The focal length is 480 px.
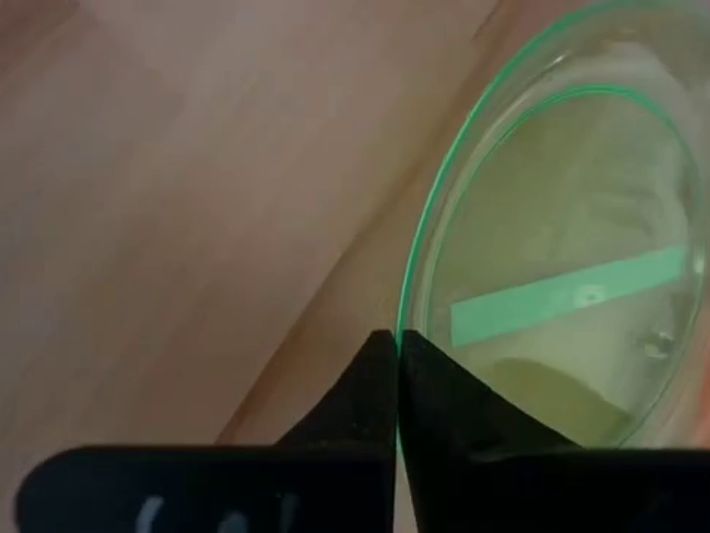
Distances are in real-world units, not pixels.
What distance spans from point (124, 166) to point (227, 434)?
0.197ft

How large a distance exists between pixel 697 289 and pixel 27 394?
219 millimetres

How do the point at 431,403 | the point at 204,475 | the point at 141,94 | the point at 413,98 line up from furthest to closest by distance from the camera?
the point at 413,98 > the point at 141,94 > the point at 431,403 > the point at 204,475

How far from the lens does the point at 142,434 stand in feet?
0.32

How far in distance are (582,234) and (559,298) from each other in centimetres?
2.2

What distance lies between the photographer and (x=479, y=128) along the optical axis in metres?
0.13

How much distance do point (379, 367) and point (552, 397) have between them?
0.09 m

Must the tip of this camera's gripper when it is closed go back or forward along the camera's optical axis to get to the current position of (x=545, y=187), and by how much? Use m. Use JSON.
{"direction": "forward", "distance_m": 0.036}

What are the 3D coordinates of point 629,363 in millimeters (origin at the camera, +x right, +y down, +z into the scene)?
(97, 34, 168)

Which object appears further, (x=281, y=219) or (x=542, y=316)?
(x=542, y=316)

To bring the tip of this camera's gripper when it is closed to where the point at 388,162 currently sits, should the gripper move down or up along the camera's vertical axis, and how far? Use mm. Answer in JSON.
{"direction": "up", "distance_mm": 46}

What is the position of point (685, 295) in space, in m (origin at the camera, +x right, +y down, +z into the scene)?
(0.127, 0.011, 0.182)

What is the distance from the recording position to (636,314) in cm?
16.8

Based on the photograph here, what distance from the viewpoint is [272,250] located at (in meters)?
0.11

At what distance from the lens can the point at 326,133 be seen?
0.11 m

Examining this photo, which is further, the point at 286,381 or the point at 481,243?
the point at 481,243

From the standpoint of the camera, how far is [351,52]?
11.5 cm

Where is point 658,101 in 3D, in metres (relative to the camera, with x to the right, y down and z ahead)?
(0.108, -0.059, 0.169)

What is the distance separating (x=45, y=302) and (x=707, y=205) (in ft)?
0.73

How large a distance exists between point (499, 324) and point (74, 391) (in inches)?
4.23

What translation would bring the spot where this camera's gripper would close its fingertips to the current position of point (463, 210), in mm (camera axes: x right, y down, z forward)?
(20, -35, 23)

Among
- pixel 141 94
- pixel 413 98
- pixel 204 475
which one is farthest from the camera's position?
pixel 413 98

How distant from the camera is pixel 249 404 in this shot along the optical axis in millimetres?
107

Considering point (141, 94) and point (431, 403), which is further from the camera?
point (141, 94)

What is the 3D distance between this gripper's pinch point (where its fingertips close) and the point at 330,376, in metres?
0.02

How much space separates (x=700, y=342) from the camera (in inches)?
7.46

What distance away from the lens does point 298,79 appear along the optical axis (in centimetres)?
10.9
